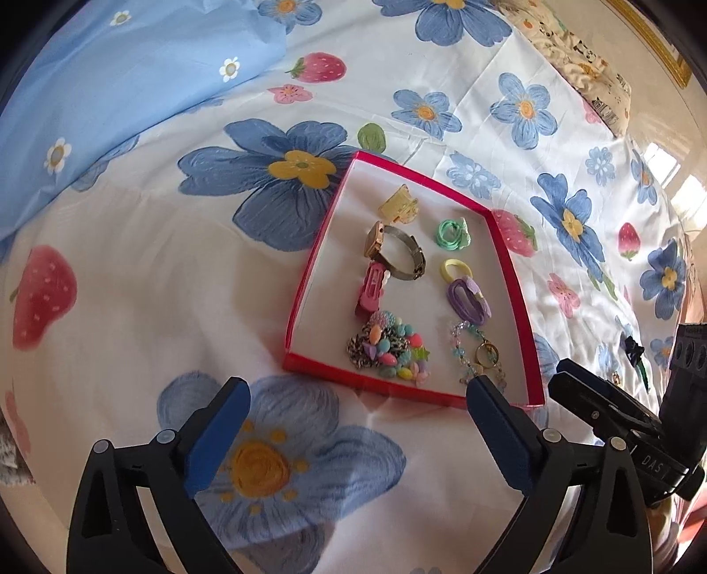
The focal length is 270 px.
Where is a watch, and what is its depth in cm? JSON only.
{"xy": [374, 242], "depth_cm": 23.0}
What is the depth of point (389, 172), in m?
0.33
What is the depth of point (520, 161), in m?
0.46
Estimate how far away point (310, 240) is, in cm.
23.0
